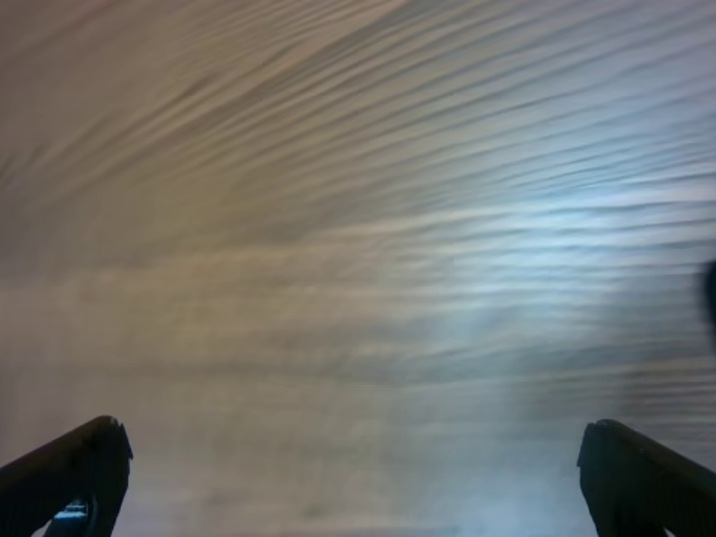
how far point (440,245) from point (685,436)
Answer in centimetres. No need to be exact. 14
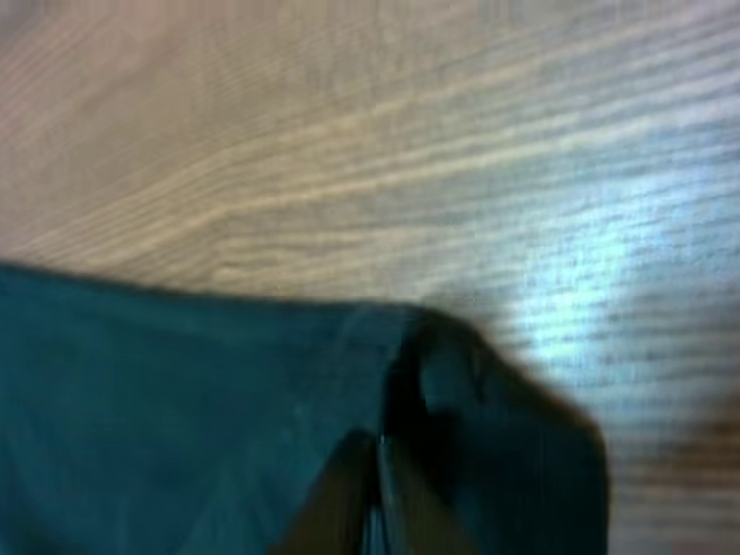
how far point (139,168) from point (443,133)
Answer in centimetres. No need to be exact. 14
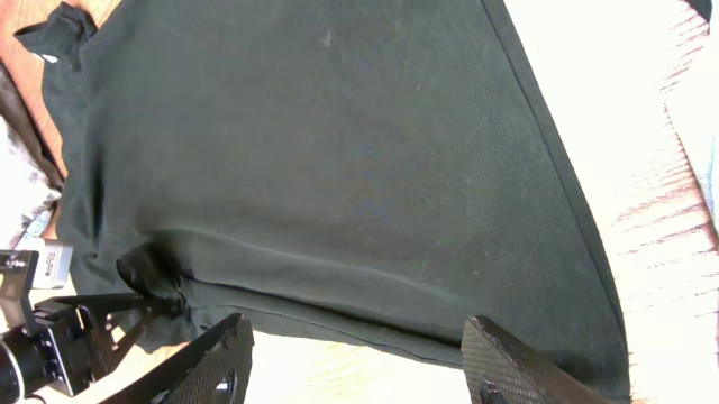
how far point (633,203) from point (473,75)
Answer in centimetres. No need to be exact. 11
